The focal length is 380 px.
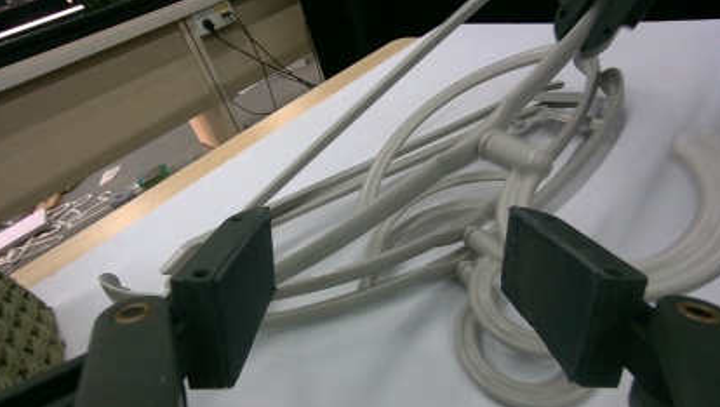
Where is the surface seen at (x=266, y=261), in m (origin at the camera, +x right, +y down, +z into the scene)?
(-0.023, 0.015, 0.094)

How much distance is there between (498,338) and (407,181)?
3.44 inches

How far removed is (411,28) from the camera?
1273 millimetres

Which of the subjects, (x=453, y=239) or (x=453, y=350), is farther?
(x=453, y=239)

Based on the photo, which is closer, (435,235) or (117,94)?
(435,235)

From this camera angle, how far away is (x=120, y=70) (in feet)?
4.50

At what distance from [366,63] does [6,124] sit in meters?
1.30

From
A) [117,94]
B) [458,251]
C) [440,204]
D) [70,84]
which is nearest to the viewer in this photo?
[458,251]

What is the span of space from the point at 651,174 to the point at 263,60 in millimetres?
1701

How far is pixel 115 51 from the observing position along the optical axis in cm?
134.3

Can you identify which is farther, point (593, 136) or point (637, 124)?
point (637, 124)

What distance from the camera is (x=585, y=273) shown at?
72 mm

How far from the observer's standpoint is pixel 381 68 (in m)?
0.51

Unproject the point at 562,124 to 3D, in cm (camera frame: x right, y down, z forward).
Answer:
(16.7, -6.5, 31.0)

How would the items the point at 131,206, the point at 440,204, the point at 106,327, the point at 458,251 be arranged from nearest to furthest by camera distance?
the point at 106,327 → the point at 458,251 → the point at 440,204 → the point at 131,206

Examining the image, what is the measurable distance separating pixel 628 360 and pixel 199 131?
2.26 m

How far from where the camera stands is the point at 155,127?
151.8 centimetres

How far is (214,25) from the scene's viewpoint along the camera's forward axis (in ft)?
4.97

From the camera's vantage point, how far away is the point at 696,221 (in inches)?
8.38

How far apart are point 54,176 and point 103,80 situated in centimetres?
38.7

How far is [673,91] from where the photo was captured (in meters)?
0.31

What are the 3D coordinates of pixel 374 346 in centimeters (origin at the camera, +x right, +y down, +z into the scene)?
(0.8, 7.7, 20.3)

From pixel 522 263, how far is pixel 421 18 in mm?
1283
